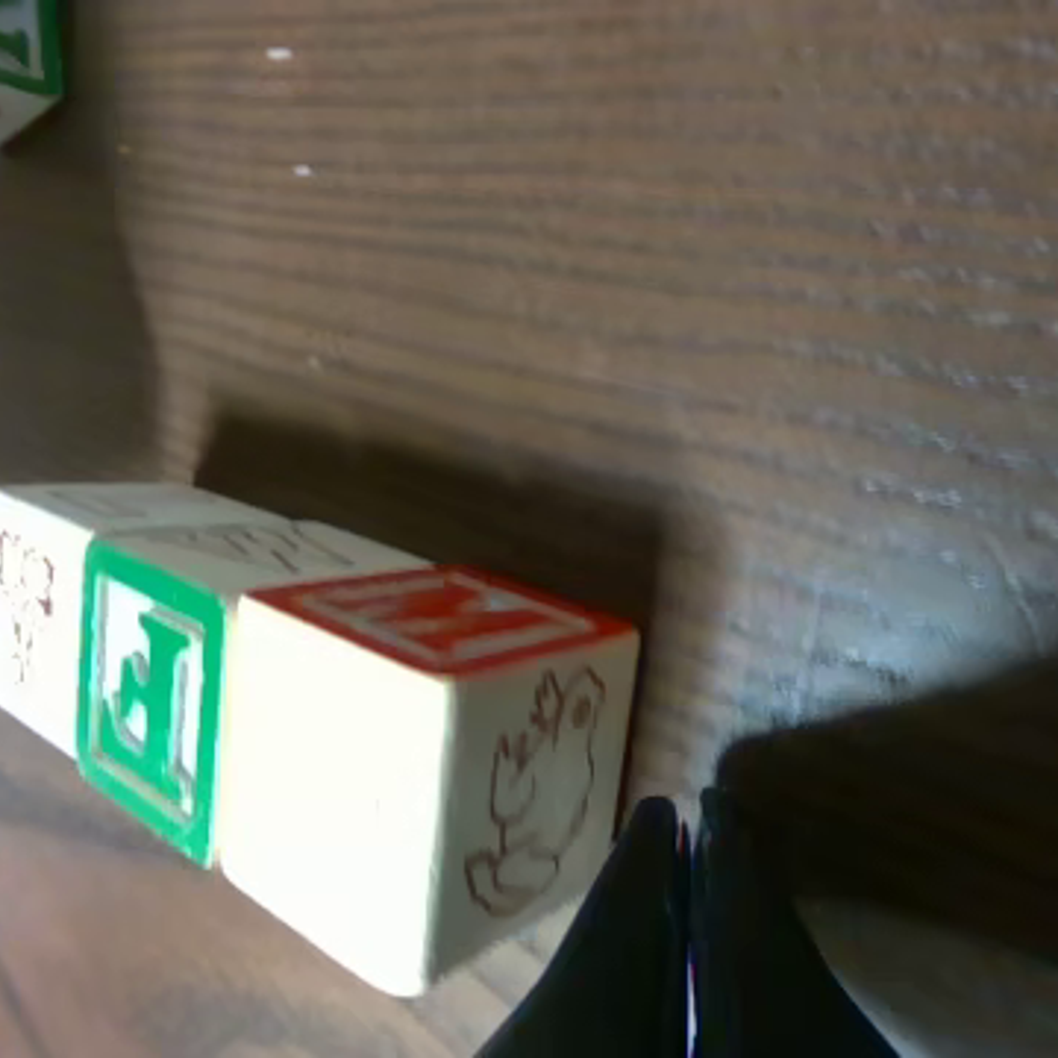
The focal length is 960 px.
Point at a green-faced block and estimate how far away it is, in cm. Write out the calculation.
Position in the image: (154, 636)
Edges: (143, 821), (156, 568)
Apparent size = sqrt((156 - 143)^2 + (821 - 568)^2) = 253 px
Actual size: about 2.9 cm
Depth = focal length * actual size / apparent size = 960 * 2.9 / 253 = 11.0 cm
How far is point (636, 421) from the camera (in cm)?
10.2
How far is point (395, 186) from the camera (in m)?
0.121
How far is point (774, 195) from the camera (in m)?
0.091
